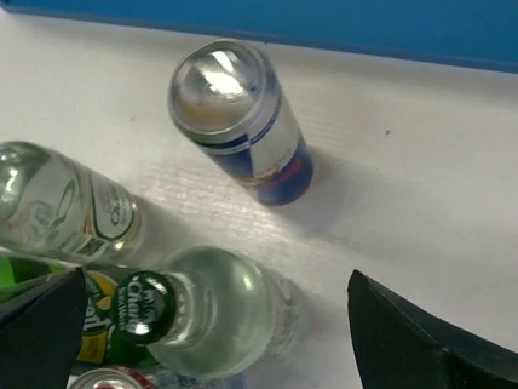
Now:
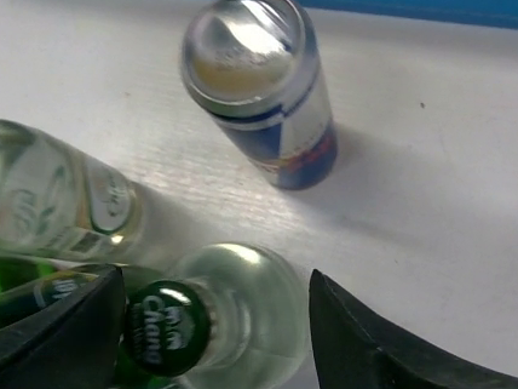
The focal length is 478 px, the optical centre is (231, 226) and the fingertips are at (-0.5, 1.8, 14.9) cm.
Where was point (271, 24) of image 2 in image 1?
[236, 72]
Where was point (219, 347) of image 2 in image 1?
[186, 325]
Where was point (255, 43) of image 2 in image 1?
[224, 86]
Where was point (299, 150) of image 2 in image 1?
[270, 171]
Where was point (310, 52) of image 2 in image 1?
[270, 92]
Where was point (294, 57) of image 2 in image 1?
[257, 96]
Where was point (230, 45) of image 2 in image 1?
[205, 87]
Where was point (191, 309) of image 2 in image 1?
[164, 293]
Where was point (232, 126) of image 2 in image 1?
[211, 151]
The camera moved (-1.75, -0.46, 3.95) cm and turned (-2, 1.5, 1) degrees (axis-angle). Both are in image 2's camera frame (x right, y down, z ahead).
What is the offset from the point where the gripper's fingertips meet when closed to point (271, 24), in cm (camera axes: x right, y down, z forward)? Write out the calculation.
Same point in image 1: (236, 72)
Lens distortion: small
With the camera's turn undone = (236, 72) rotated by (2, -1.5, -1) degrees = (221, 53)
Parallax in x = 221 - 271 = -50 px
Pixels from centre = 221 - 231 = -10 px
Depth = (focal length * move right - pixels from centre * move ahead) / parallax = (478 * (-1.75) - (-10) * 3.95) / (-50) = (-836.5 - (-39.5)) / (-50) = -797 / (-50) = 15.9 cm
Right of the camera = (x - centre x) * depth / focal length = (271 - 231) * 15.9 / 478 = 1.3 cm
Down from the camera = (y - centre y) * depth / focal length = (24 - 226) * 15.9 / 478 = -6.7 cm
From the fingertips = (right, down, depth) - fingertips = (1.3, -6.7, 15.9) - (-0.5, 1.8, 14.9) = (1.8, -8.5, 1.0) cm
Between the fingers? no
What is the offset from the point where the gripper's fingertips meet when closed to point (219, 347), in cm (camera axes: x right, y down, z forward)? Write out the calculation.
Same point in image 1: (186, 325)
Lens distortion: small
With the camera's turn undone = (186, 325) rotated by (2, -1.5, -1) degrees = (175, 309)
Parallax in x = 175 - 219 = -44 px
Pixels from centre = 175 - 231 = -56 px
Depth = (focal length * move right - pixels from centre * move ahead) / parallax = (478 * (-1.75) - (-56) * 3.95) / (-44) = (-836.5 - (-221.2)) / (-44) = -615.3 / (-44) = 14.0 cm
Right of the camera = (x - centre x) * depth / focal length = (219 - 231) * 14.0 / 478 = -0.4 cm
Down from the camera = (y - centre y) * depth / focal length = (347 - 226) * 14.0 / 478 = 3.5 cm
From the fingertips = (right, down, depth) - fingertips = (-0.4, 3.5, 14.0) - (-0.5, 1.8, 14.9) = (0.1, 1.7, -0.9) cm
Between the fingers? yes
